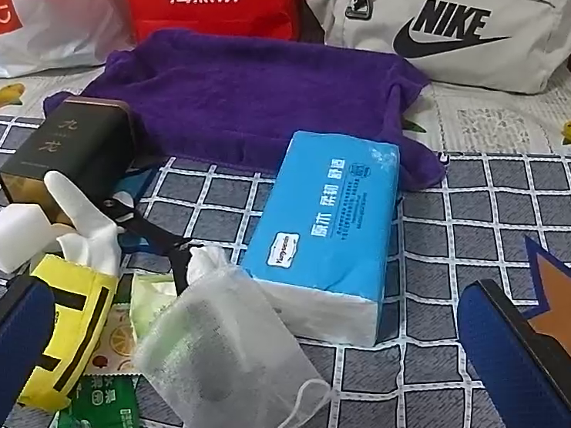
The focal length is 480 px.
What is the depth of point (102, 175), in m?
0.403
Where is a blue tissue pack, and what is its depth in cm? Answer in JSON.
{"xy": [317, 251], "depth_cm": 28.4}
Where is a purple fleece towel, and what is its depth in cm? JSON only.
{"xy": [209, 98], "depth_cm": 54.0}
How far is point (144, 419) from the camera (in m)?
0.252
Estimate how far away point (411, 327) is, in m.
0.290
